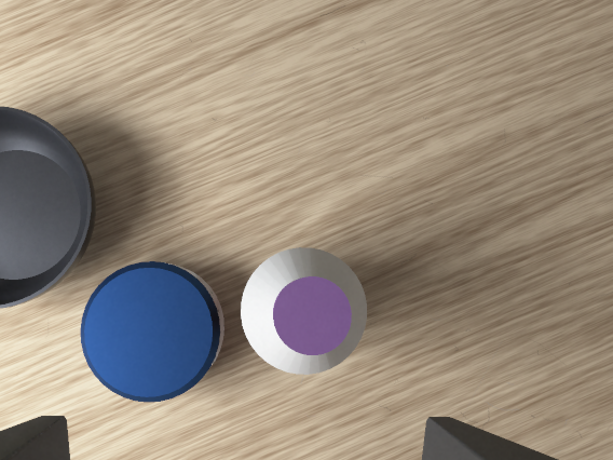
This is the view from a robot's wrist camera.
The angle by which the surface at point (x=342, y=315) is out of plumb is 90 deg.
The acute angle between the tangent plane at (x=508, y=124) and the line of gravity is 90 deg.
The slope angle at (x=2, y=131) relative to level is 51 deg.
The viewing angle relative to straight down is 9 deg.
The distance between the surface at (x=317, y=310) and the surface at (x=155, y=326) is 13.3 centimeters.
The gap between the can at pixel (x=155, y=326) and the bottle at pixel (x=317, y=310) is 1.7 centimeters.
